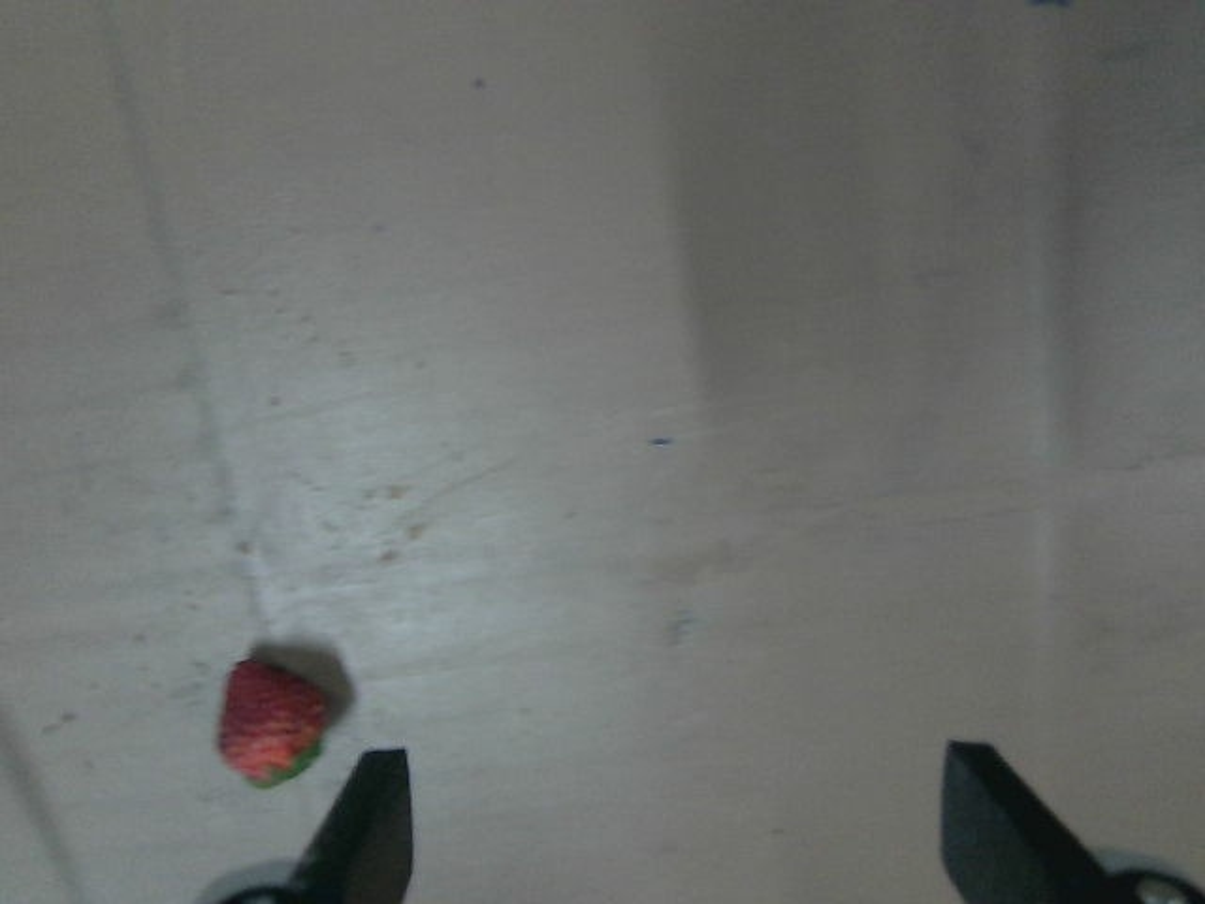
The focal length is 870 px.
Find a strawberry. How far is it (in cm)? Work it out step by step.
Pixel: (273, 714)
Opposite edges: (257, 786), (284, 670)
Apparent span = sqrt((284 - 257)**2 + (786 - 670)**2) = 119 px
Actual span ~ 3.6 cm
Distance = focal length * actual span / apparent span = 870 * 3.6 / 119 = 26.3 cm
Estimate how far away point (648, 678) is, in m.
0.280
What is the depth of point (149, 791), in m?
0.295
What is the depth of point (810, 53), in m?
0.230
